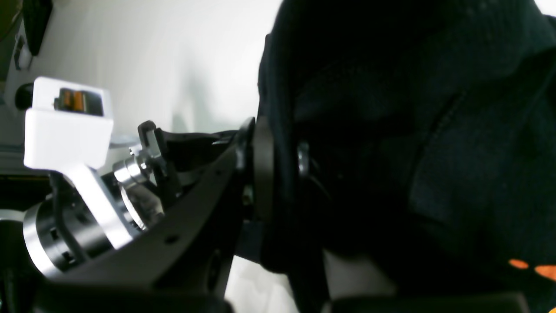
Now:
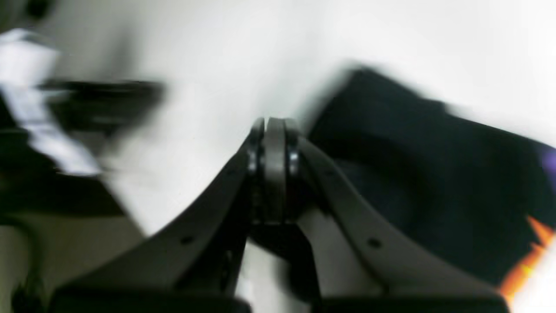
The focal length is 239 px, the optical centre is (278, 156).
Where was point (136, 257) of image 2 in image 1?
on the gripper
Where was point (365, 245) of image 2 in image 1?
on the gripper
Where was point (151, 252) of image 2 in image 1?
on the gripper
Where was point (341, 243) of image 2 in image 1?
on the gripper
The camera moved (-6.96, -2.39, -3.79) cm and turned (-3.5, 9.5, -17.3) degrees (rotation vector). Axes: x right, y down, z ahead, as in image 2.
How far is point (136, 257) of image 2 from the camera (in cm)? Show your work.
In image 1: it moves with the camera, so can't triangulate
Estimated depth ≈ 5.2 cm
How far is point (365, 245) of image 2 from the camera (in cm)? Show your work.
In image 1: it moves with the camera, so can't triangulate
Estimated depth ≈ 5.6 cm
